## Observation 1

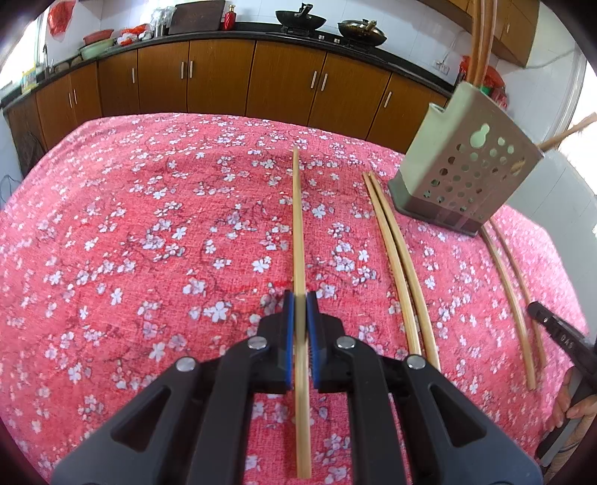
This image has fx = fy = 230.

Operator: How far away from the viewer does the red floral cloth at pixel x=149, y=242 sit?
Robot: Close to 12.9 cm.
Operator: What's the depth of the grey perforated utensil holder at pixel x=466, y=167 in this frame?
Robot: Close to 15.7 cm.
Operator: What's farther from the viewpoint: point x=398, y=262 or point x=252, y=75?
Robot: Point x=252, y=75 sits farther back.
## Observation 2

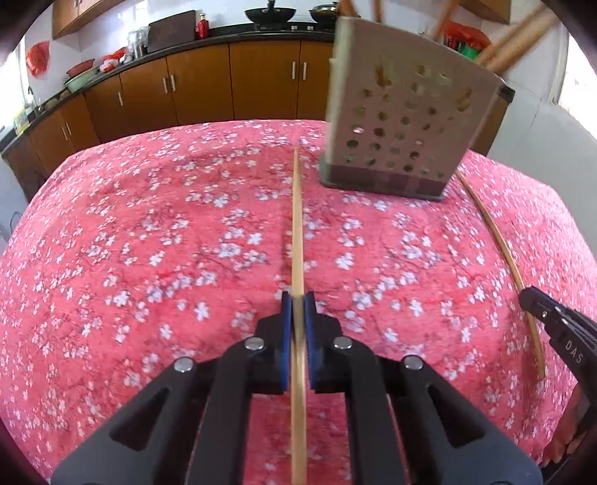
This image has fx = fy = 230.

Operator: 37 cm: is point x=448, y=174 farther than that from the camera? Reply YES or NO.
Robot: NO
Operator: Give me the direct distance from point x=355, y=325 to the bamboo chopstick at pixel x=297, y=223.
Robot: It's about 7.9 cm.
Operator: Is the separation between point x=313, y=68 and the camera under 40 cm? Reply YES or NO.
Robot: NO
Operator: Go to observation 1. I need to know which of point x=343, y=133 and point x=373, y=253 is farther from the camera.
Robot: Point x=343, y=133 is further.
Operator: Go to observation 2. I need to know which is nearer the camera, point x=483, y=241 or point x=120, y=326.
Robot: That's point x=120, y=326.
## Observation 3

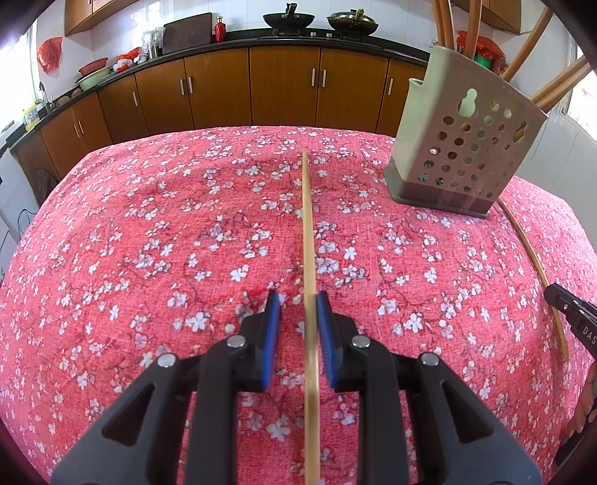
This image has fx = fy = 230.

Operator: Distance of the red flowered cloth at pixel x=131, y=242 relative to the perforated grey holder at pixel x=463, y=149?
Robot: Just about 27.9 cm.
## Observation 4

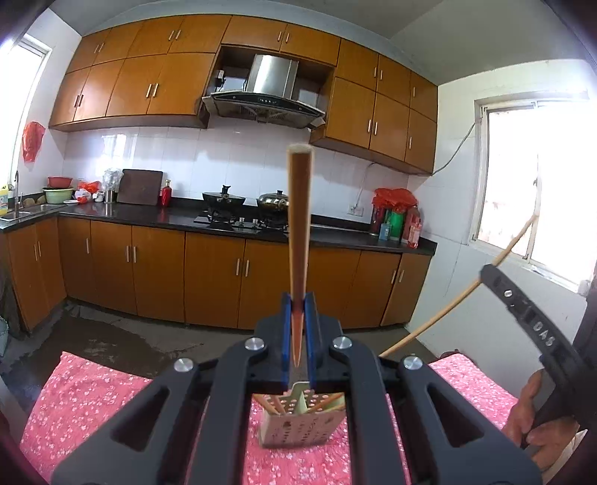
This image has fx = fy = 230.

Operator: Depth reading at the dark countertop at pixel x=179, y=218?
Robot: Roughly 139.5 cm from the viewpoint.
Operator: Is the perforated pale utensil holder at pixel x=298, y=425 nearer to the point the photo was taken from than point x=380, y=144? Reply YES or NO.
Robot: YES
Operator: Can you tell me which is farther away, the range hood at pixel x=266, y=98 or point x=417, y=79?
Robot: Point x=417, y=79 is further.
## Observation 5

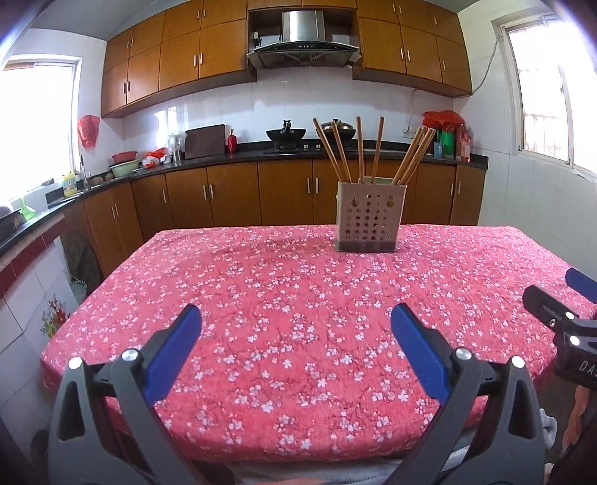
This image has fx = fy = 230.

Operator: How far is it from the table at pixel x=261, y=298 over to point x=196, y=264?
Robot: About 17.8 cm, straight-line.
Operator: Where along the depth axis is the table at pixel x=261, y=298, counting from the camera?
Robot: Somewhere near 32.7 cm.
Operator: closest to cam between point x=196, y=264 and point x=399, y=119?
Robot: Point x=196, y=264.
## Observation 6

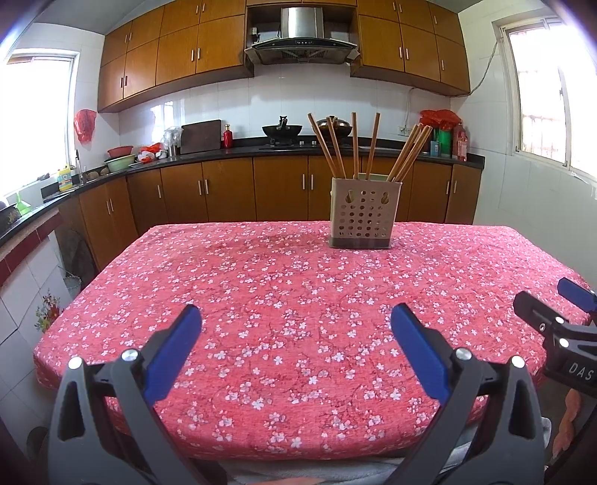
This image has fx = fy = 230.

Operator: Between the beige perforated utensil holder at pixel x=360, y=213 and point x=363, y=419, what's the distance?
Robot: roughly 35.5 cm
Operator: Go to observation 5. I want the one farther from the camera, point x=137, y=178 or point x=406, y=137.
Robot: Probably point x=406, y=137.
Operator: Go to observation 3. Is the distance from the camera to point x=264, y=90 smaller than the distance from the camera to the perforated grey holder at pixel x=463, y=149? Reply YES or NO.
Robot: NO
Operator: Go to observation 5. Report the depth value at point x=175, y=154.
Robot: It's 188.8 cm away.
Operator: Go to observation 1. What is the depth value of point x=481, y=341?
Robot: Approximately 13.1 cm.
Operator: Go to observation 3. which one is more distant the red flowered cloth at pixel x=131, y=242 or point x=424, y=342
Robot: The red flowered cloth at pixel x=131, y=242 is the more distant one.
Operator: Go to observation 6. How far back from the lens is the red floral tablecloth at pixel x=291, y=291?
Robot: Maybe 33.5 cm.
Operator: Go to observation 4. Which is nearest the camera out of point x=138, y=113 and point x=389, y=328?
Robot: Point x=138, y=113 is nearer.
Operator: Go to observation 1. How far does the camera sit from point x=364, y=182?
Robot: Roughly 22.4 cm.
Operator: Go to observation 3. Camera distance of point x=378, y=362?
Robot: Looks like 6.5 cm.
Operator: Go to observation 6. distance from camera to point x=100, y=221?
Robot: Estimated at 122.3 cm.
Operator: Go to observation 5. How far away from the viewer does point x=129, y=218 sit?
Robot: Looks like 155.2 cm.
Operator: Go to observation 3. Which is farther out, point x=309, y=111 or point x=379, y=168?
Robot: Point x=309, y=111 is further away.
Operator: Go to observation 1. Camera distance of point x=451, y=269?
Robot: Around 17.4 cm.
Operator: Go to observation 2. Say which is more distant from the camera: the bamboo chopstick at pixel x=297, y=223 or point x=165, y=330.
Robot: The bamboo chopstick at pixel x=297, y=223 lies farther out.
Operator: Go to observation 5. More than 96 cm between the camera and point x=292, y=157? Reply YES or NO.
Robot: YES
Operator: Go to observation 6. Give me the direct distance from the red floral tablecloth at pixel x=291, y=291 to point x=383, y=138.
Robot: I get 208.8 cm.
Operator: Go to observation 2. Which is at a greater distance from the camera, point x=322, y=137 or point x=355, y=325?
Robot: That would be point x=322, y=137.
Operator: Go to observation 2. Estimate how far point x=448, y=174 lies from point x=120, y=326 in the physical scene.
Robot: roughly 28.9 cm
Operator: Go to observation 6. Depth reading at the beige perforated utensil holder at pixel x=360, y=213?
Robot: Roughly 42.9 cm.
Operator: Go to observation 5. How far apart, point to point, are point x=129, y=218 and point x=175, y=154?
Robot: Estimated: 76.9 cm.
